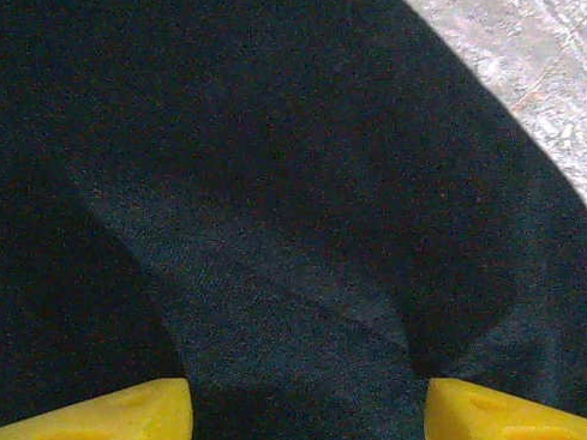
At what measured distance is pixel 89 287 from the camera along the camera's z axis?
0.104 m

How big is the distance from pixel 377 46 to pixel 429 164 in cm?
2.8

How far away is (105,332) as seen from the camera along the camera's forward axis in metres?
0.104

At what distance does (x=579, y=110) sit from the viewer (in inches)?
4.74

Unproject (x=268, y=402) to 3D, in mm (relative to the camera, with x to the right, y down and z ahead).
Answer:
(-6, 40, 103)

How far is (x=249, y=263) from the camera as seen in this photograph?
10.6cm

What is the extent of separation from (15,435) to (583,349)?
0.115 metres

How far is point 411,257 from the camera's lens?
0.107 metres

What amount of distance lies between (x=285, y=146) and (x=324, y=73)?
18 millimetres

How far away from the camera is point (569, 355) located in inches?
4.19

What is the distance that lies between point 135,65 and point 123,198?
29mm

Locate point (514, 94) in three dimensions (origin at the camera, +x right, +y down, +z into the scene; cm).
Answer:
(5.5, -3.1, 11.5)

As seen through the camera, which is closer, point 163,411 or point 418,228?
point 163,411

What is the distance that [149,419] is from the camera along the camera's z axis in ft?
0.238

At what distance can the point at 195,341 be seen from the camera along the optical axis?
0.339ft

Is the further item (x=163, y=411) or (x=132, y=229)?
(x=132, y=229)

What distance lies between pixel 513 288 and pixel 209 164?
7.4cm

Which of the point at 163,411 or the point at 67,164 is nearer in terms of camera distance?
the point at 163,411

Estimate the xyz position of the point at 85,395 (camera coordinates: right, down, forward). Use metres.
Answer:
(-0.046, 0.039, 0.103)

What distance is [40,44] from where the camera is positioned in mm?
102

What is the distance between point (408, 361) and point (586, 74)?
0.282ft
